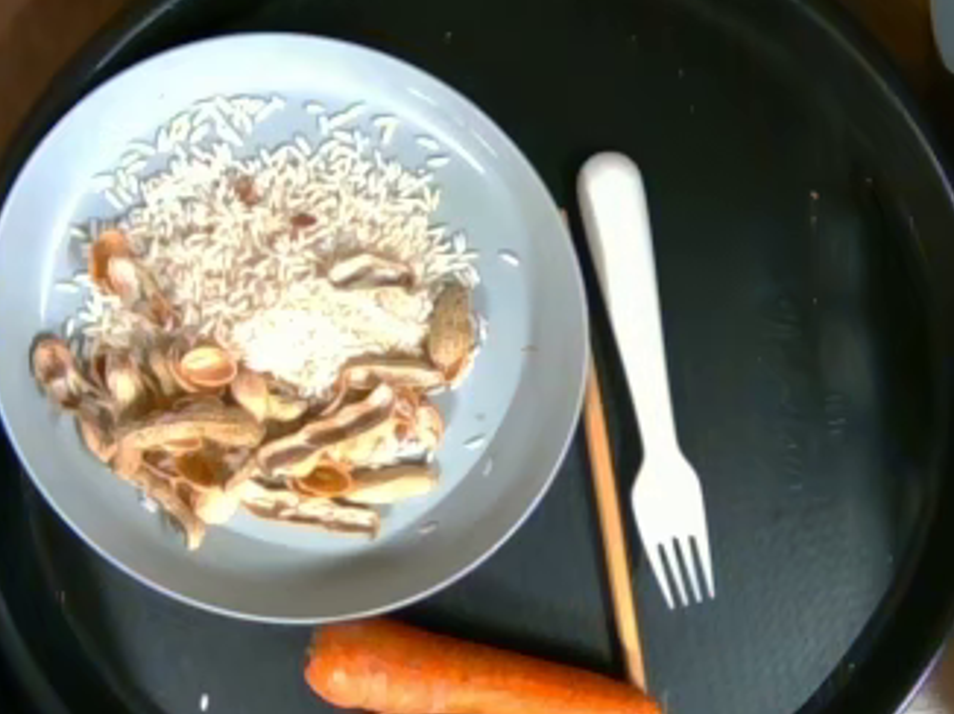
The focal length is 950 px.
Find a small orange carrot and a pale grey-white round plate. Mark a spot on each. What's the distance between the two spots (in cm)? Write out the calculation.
Small orange carrot: pixel (396, 668), depth ≈ 32.0 cm
Pale grey-white round plate: pixel (279, 575), depth ≈ 32.8 cm
Offset across the image ≈ 5.2 cm
Depth offset = 32.8 - 32.0 = 0.8 cm
Total distance = √(offset across the image² + depth offset²) = √(5.2² + 0.8²) = 5.3 cm
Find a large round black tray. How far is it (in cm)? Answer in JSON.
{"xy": [648, 48], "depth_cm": 31.5}
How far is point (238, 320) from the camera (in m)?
0.292
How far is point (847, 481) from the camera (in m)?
0.362
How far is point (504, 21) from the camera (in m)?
0.306
